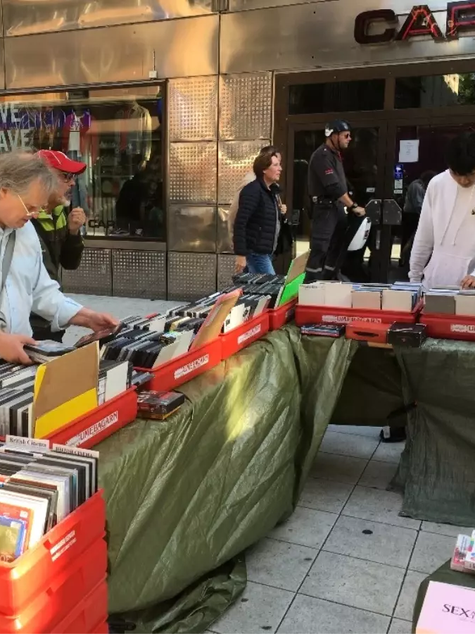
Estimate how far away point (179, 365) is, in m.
2.908
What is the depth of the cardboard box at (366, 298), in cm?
372.1
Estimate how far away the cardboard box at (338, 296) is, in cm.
378.5
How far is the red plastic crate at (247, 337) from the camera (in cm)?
341.2
